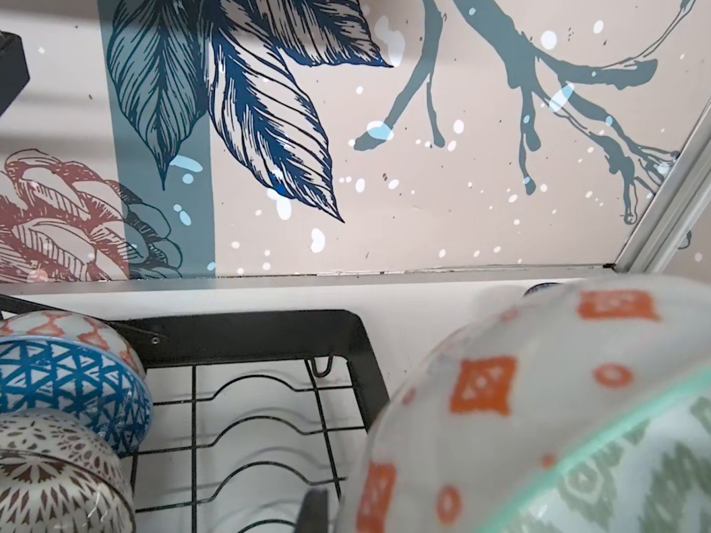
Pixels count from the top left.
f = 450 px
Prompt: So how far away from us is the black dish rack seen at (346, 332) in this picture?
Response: The depth is 37.4cm.

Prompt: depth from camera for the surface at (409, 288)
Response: The depth is 51.9cm.

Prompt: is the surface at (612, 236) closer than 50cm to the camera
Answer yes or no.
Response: No

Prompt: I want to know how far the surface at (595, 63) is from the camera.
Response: I'd say 47.9cm.

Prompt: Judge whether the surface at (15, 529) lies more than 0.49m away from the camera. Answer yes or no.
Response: No

